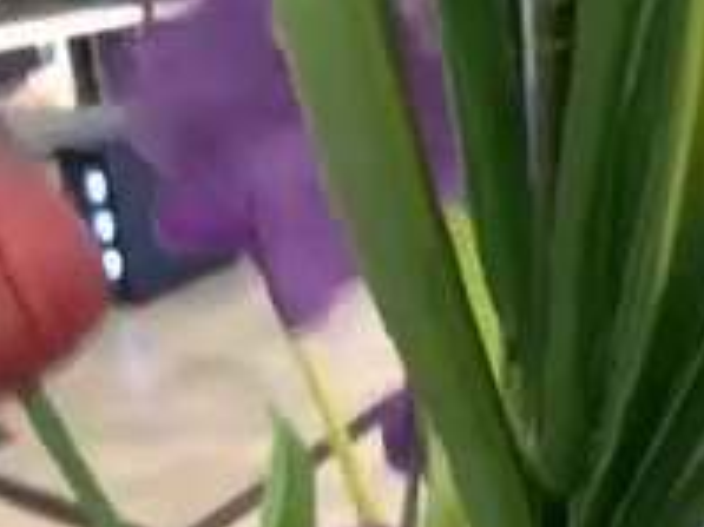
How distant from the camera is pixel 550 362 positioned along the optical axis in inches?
3.07

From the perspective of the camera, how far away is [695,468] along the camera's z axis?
0.247ft

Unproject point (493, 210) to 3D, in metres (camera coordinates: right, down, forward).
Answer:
(0.010, -0.004, 0.080)

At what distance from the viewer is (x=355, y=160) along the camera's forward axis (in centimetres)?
7.1

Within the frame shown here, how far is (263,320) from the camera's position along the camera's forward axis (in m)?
3.416

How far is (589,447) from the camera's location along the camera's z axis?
78 millimetres

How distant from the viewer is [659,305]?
74 millimetres

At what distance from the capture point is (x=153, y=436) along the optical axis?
2764 millimetres

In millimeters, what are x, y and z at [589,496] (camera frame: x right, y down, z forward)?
(17, 16, 78)

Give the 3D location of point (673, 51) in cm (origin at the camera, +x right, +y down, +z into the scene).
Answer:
(2.0, -1.3, 7.2)

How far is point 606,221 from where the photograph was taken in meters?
0.076

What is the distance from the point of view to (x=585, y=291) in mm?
77
